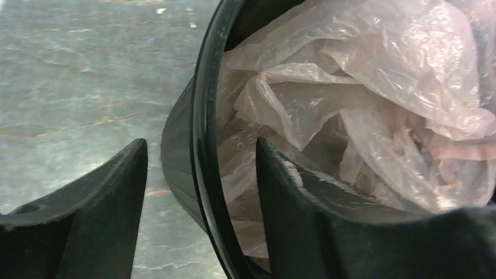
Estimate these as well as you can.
- By how much, and which way, is the bag at pixel (367,38) off to the side of the gripper? Report lengths in millimeters. Roughly is fine. Answer in JSON. Positive means right.
- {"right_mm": 92}
- how far till the fingertips are even with the bag at pixel (367,38)
Report lengths in millimeters. Roughly is fine. Answer in JSON.
- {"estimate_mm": 59}
